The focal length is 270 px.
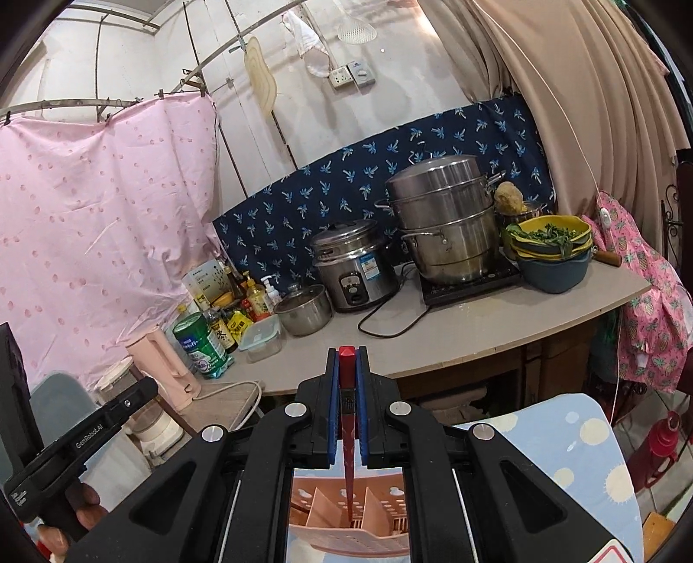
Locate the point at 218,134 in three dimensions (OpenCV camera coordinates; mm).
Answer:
(-641, -766, 1042)

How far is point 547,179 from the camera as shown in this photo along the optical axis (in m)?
0.69

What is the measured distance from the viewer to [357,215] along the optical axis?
100.7 centimetres

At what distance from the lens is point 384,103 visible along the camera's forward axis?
89.9cm

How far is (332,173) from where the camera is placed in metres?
0.95

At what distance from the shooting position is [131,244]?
0.70 metres

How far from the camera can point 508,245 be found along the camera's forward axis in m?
0.69

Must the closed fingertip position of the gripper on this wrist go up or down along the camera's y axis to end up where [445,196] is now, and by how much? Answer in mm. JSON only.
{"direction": "up", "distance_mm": 258}

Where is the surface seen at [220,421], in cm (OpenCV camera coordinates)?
(-29.9, 30.5, 52.0)

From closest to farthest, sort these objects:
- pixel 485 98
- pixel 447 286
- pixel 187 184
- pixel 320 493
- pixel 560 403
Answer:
pixel 320 493 < pixel 560 403 < pixel 447 286 < pixel 485 98 < pixel 187 184

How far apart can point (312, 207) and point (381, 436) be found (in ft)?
3.40

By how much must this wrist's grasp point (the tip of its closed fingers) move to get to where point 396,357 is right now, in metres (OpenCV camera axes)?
(0.107, 0.111, 0.452)

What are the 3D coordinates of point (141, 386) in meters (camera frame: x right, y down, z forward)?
(-0.164, 0.076, 0.155)

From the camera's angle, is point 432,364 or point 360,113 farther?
point 360,113

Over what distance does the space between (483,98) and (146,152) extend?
135.7 centimetres

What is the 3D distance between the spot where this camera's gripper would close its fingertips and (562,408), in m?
0.41

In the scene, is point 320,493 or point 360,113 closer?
point 320,493

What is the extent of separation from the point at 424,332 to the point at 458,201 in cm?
32.5

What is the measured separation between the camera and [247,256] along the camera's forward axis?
1186 mm

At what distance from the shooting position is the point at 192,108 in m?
0.86

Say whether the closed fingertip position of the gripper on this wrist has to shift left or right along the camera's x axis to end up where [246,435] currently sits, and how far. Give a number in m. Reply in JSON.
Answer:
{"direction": "left", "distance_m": 0.032}

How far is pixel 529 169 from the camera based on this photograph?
71.1cm

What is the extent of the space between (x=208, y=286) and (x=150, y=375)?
55.8cm

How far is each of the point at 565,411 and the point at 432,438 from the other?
0.42 meters

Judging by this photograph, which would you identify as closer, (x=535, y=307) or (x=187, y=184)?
(x=535, y=307)

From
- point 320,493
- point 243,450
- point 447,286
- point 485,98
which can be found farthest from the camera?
point 485,98

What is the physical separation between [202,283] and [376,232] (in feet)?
2.45
